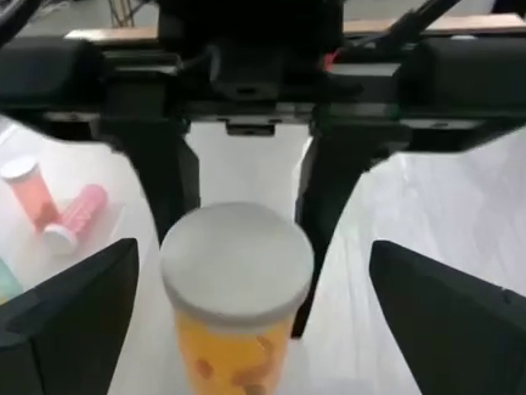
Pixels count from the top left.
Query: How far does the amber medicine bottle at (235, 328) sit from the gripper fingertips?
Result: approximately 20 millimetres
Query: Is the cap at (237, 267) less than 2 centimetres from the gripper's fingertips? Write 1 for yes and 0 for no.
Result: 1
